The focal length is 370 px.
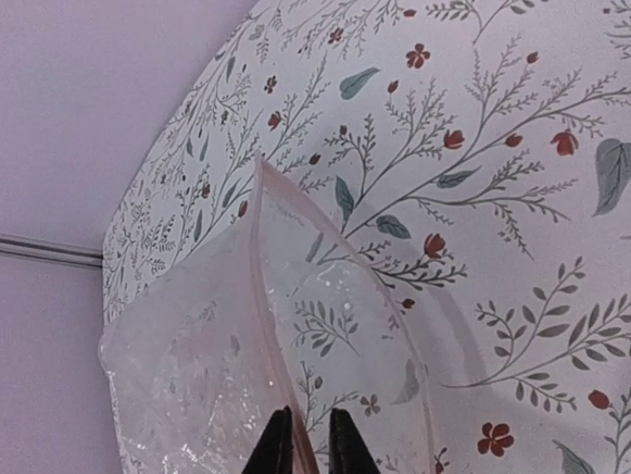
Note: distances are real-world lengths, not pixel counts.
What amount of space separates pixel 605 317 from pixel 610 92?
9.3 cm

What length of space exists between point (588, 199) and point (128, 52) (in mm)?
453

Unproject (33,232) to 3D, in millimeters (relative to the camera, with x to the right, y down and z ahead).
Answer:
(-519, -9, 546)

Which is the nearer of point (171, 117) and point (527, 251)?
point (527, 251)

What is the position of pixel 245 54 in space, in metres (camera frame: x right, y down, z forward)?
(-0.069, -0.182, 0.336)

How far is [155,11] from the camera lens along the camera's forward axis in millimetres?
330

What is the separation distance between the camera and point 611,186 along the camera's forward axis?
0.373 feet

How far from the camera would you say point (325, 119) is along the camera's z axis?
0.24 m

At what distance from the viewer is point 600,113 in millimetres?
119

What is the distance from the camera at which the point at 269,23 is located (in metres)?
0.32

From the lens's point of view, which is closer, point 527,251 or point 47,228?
point 527,251

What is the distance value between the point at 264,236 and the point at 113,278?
41.5 centimetres

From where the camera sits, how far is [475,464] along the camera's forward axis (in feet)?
0.44

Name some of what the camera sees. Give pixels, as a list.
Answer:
- thin pinkish zipper [261, 263]
- clear zip-top bag [204, 383]

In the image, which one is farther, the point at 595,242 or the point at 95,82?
the point at 95,82

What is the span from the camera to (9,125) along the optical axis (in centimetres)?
36.6

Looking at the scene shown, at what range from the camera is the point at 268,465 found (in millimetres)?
65

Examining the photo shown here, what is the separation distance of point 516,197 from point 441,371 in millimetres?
84
